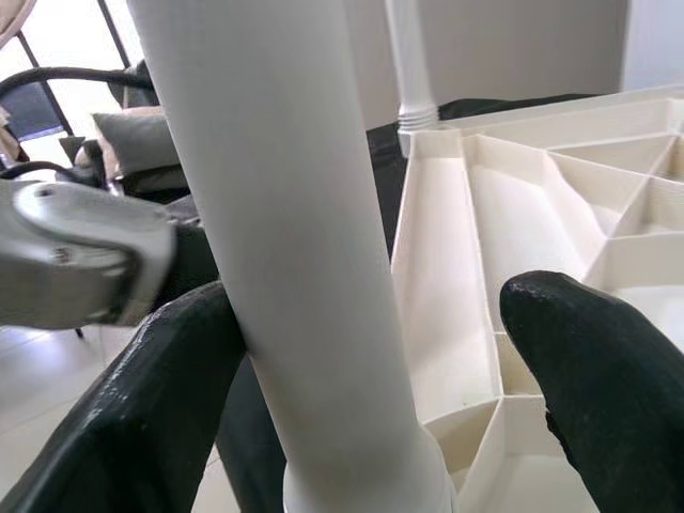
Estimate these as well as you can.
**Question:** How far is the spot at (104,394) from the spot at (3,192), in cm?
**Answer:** 16.1

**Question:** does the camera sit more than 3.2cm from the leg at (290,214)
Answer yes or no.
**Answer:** yes

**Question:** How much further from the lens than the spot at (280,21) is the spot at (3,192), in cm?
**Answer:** 11.4

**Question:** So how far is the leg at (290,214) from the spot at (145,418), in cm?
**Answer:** 3.7

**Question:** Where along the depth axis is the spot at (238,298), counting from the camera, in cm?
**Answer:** 8.3

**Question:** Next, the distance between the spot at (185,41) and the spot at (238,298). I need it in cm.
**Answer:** 4.5

